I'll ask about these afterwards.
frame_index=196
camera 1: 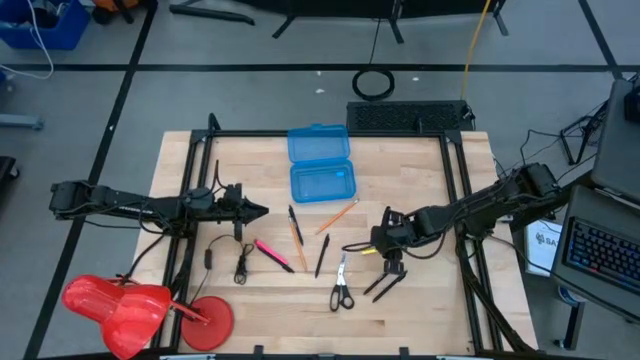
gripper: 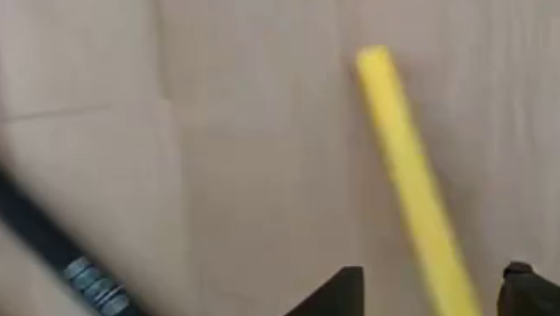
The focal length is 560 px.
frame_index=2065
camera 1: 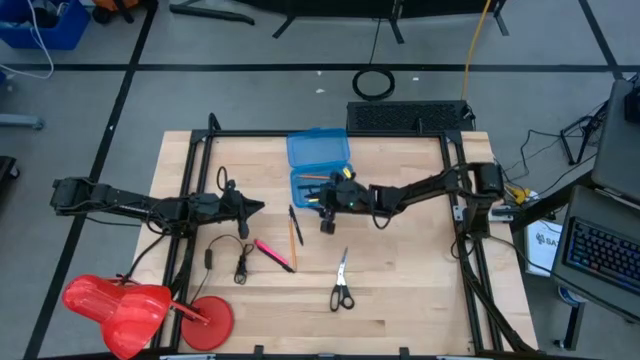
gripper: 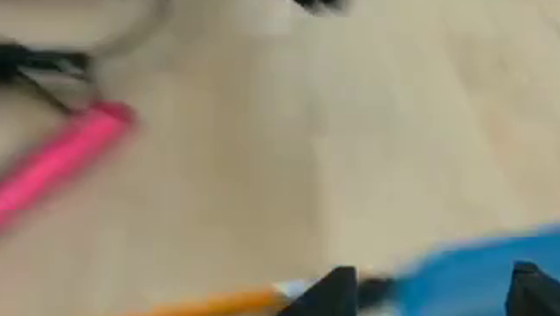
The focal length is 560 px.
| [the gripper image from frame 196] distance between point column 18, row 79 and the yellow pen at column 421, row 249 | 11.7 cm |
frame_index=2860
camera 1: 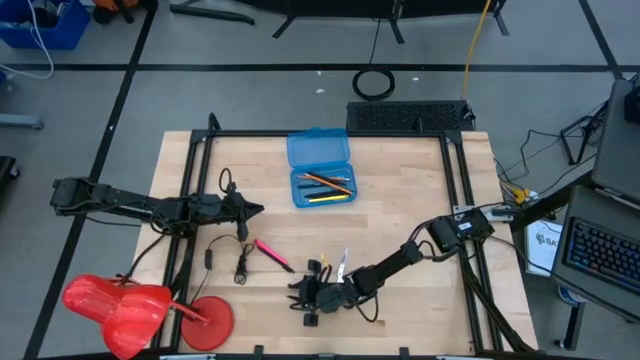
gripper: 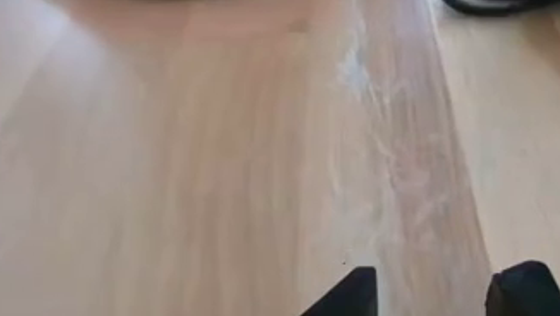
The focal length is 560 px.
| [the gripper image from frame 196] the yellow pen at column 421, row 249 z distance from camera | 13.1 cm |
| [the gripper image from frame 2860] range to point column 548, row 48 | 18.8 cm |
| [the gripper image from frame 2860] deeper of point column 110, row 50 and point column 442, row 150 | point column 110, row 50 |
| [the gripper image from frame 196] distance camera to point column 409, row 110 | 14.0 cm |
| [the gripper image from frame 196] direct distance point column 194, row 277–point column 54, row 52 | 7.1 cm |
